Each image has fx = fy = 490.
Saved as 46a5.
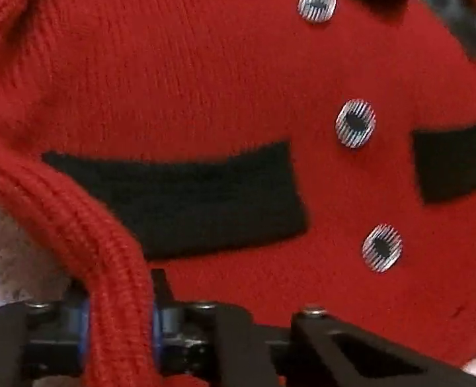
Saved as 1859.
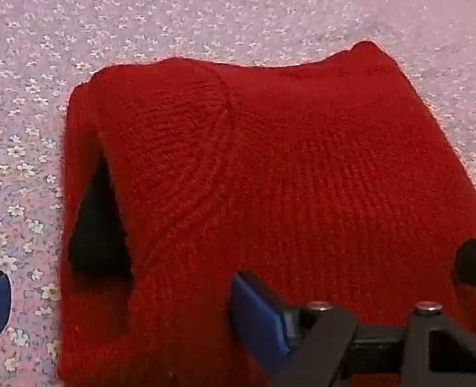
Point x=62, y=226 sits 10.0 inches from the camera.
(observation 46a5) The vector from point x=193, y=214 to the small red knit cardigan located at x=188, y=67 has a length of 2.7 inches.
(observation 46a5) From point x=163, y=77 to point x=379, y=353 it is 6.3 inches.
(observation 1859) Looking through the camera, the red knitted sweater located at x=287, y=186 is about 7.8 inches away.
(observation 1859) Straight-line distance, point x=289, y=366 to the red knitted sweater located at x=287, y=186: 4.8 inches.
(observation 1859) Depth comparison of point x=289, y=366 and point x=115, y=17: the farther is point x=115, y=17.
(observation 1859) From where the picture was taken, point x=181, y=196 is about 6.9 inches away.
